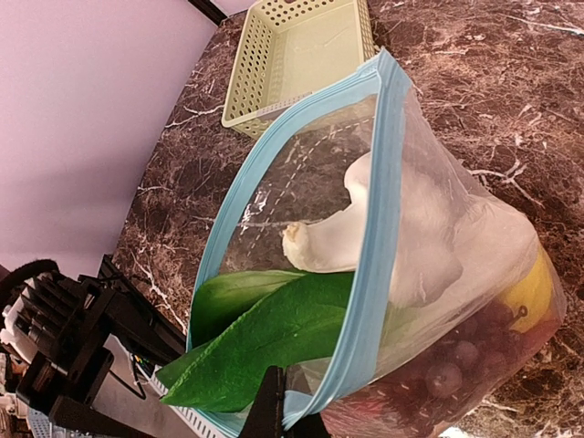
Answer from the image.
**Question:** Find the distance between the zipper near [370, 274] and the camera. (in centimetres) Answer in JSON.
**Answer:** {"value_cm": 6.8}

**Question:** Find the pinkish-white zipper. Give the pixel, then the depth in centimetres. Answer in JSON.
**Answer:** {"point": null, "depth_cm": null}

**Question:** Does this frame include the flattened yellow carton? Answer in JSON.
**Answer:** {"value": false}

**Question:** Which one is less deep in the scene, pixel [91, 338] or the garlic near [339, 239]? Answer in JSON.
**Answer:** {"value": "garlic near [339, 239]"}

